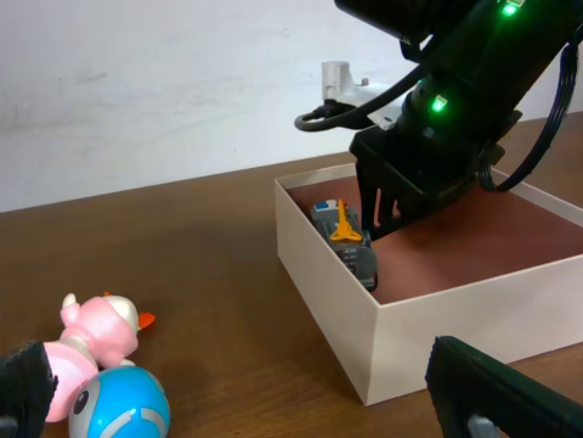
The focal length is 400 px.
Question: Is the blue ball right of the gripper or left of it?
Answer: left

Question: What lateral offset separates the pink toy from the gripper's fingertips in centimeters?
Answer: left by 10.9 cm

Question: How far must I push the gripper forward so the fingertips line up with the pink toy in centimeters?
Answer: around 15.6 cm

Question: What's the depth of the blue ball in this frame in centimeters?
Answer: around 22.0 cm

Question: Looking through the wrist camera, do I go up or down to face the blue ball head-on?
Answer: down

